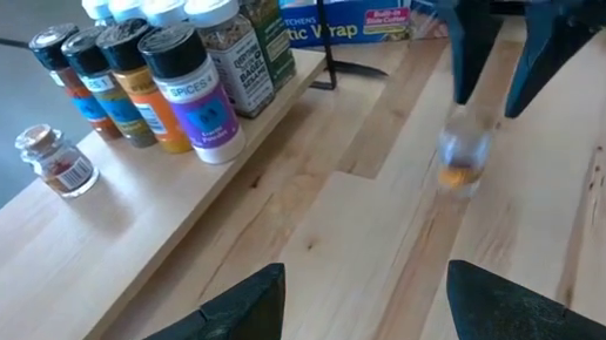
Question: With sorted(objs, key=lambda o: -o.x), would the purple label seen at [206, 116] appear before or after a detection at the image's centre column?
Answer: After.

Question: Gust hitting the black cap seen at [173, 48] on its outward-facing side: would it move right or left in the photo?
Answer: Right.

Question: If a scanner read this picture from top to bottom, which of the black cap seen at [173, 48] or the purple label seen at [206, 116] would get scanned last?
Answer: The purple label.

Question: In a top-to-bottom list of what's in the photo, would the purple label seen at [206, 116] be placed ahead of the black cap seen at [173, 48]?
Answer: No.

